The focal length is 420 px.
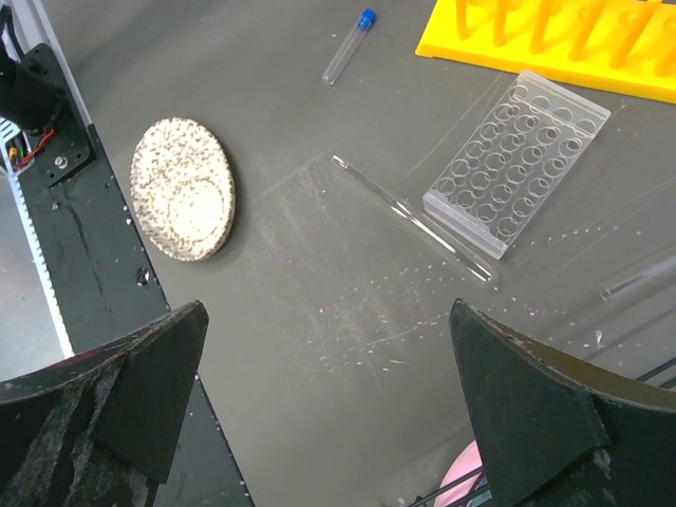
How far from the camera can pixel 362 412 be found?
34.4cm

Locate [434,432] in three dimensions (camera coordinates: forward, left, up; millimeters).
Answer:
(327, -77, -139)

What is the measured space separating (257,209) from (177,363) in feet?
0.970

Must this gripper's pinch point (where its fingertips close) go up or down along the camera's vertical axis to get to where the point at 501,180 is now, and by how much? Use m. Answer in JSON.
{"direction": "up", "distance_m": 0.080}

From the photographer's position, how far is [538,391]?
0.087 metres

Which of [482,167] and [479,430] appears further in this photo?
[482,167]

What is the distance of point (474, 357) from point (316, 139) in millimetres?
321

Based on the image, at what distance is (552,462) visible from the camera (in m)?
0.081

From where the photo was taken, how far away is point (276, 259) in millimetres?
392

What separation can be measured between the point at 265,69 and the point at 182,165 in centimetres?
13.5

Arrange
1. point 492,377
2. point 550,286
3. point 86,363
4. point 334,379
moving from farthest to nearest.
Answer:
point 334,379 > point 550,286 > point 492,377 > point 86,363

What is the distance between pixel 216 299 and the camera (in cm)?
40.0

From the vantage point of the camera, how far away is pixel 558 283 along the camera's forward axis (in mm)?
325

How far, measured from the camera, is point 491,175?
32.4cm

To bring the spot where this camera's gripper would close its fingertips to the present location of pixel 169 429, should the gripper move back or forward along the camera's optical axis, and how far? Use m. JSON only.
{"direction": "back", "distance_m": 0.032}

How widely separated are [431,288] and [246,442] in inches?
8.32

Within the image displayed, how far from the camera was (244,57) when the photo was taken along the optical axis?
1.468ft

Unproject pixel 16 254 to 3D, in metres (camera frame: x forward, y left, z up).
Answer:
(0.472, 0.371, 0.003)

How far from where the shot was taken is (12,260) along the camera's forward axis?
47.2 centimetres

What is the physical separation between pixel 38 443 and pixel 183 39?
0.515m

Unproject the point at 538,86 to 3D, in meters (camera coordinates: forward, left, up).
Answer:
(0.325, -0.159, 0.136)

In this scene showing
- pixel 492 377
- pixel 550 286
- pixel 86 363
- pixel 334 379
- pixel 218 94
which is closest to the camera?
pixel 86 363

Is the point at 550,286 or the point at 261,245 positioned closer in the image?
the point at 550,286

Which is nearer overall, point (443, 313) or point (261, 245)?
point (443, 313)

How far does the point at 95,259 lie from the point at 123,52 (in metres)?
0.258

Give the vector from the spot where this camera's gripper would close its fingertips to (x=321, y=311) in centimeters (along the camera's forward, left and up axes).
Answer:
(22.1, 1.1, -2.8)

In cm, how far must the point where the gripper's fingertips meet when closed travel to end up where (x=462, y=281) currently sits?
22.2
